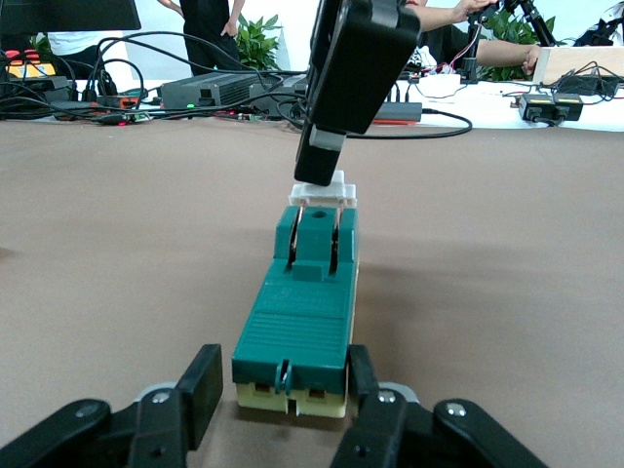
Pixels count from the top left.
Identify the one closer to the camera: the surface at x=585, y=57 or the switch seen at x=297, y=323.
switch seen at x=297, y=323
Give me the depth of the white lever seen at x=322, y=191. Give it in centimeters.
22.2
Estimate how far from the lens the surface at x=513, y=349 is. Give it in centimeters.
18.0
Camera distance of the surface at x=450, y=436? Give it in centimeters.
10.0
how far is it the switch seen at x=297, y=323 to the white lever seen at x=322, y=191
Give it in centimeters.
9.1
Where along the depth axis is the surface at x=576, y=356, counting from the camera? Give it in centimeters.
17.5
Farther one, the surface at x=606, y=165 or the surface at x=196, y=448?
surface at x=606, y=165
